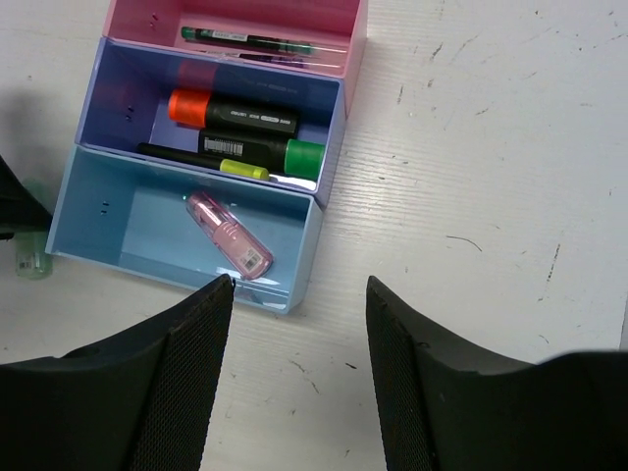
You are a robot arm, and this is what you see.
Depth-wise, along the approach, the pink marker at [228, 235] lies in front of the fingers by 0.110 m.
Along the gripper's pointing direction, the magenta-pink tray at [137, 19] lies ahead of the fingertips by 0.217 m.
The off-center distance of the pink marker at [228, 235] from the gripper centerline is 0.061 m to the left.
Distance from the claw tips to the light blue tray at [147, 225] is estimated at 0.216 m.
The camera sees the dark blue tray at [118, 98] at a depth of 0.275 m.
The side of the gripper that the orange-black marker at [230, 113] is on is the left.
